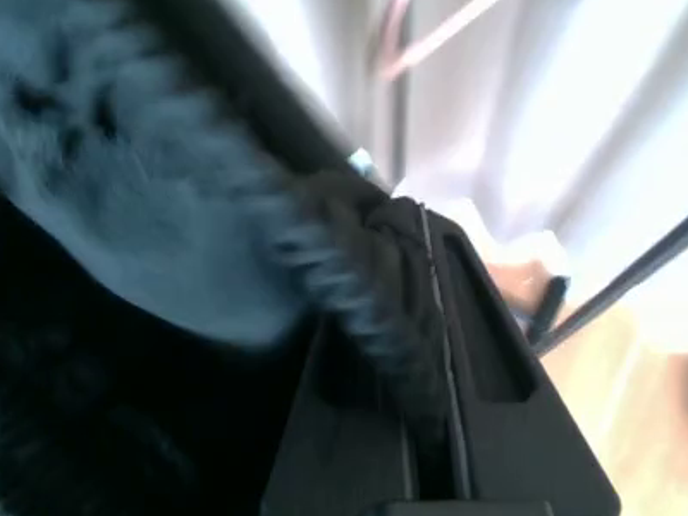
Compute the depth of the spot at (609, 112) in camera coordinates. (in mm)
~746 millimeters
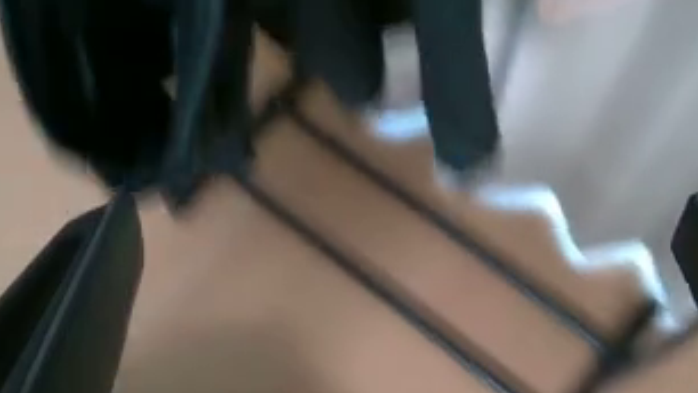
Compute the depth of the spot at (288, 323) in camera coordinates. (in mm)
~1259 millimeters
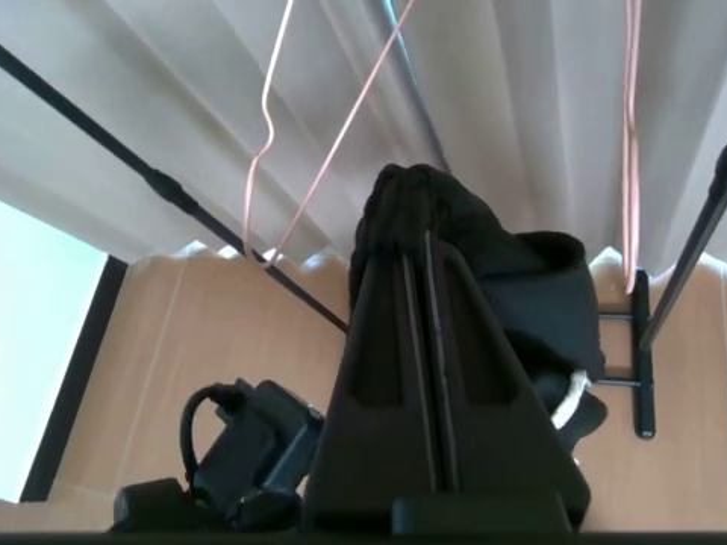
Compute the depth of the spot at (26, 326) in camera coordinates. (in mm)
~1578 millimeters
